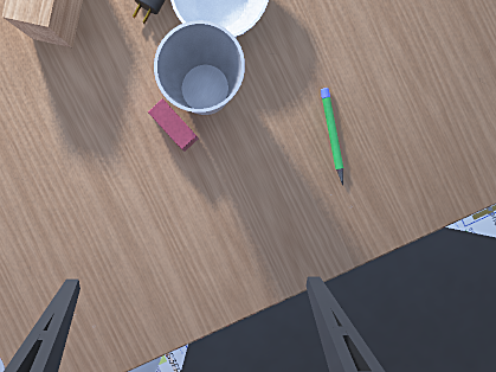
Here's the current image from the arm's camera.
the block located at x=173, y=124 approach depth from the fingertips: 324 millimeters
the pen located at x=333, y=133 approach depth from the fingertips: 325 millimeters
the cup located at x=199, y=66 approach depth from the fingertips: 376 millimeters
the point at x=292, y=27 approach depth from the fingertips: 393 millimeters
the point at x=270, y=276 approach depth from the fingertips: 260 millimeters
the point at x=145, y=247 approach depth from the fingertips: 286 millimeters
